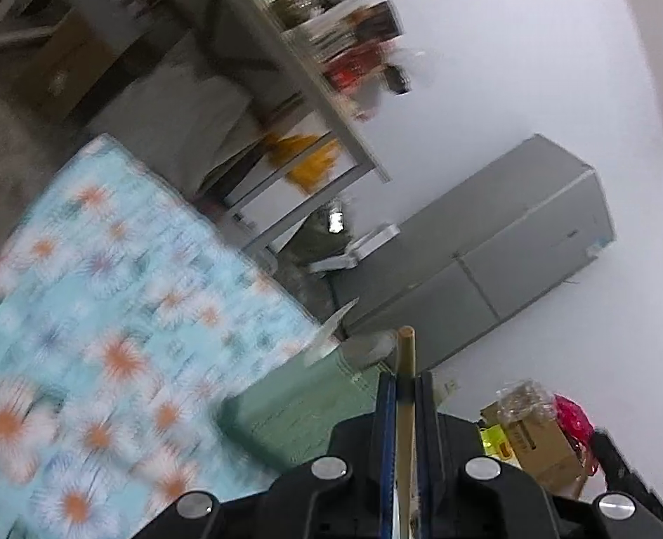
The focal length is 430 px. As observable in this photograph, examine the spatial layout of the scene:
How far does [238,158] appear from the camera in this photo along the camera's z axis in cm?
176.4

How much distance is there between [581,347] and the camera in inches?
80.92

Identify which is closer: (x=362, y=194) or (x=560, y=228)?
(x=560, y=228)

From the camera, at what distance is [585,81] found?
2.243m

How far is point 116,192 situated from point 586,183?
7.183 feet

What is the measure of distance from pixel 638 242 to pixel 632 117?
97.3cm

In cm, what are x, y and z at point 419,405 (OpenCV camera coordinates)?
(2.2, 3.5, 10.6)

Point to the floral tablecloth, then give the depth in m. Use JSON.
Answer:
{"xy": [88, 366], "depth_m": 0.276}

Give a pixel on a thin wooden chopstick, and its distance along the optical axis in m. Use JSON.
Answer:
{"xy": [405, 357], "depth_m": 0.121}

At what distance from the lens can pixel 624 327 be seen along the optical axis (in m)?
1.944

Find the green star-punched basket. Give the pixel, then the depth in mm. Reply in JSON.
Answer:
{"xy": [299, 406], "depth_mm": 363}

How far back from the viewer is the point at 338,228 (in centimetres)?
226.8

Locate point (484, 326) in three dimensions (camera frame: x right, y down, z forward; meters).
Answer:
(0.893, 0.336, 2.417)

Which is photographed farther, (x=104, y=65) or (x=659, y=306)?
(x=659, y=306)

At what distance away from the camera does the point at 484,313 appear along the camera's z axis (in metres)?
2.361

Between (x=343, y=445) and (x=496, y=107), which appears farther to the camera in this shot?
(x=496, y=107)

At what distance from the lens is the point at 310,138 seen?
7.023 ft

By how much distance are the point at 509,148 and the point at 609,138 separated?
82.0cm

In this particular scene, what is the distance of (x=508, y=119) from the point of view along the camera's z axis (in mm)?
2364

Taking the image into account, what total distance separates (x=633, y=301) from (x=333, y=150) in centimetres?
186.1
